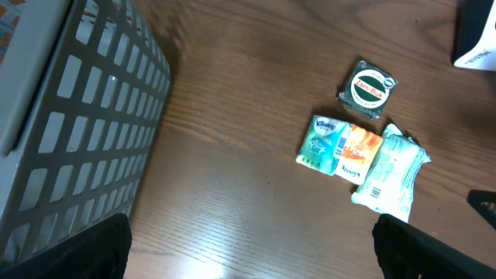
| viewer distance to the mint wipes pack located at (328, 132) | 34.2 cm |
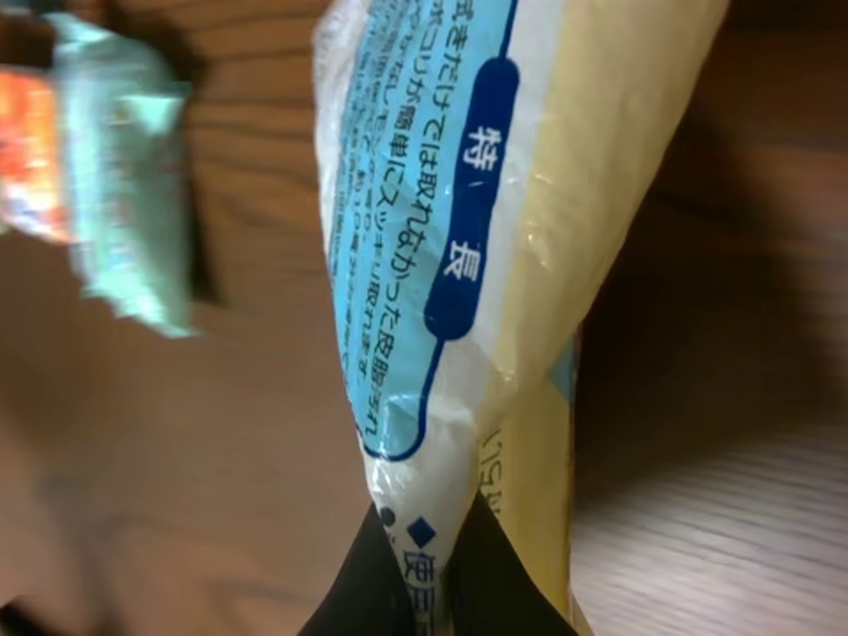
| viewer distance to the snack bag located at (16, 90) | 24.7 cm |
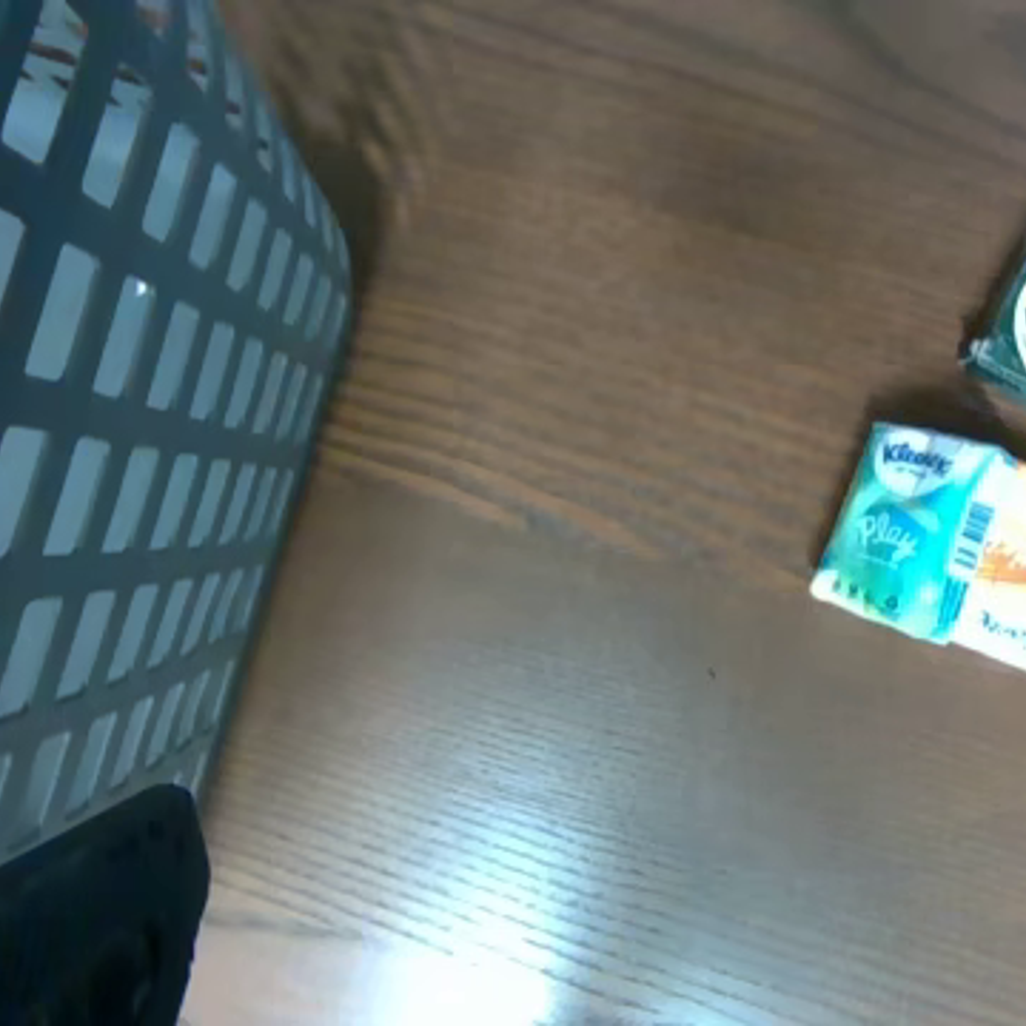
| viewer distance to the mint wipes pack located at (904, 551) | 34.0 cm |
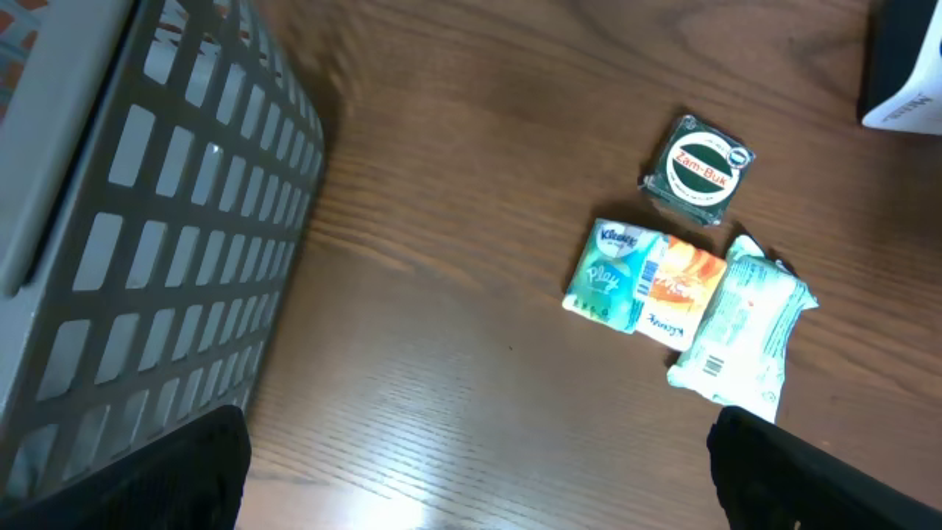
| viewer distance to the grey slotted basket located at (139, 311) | 18.8 cm |
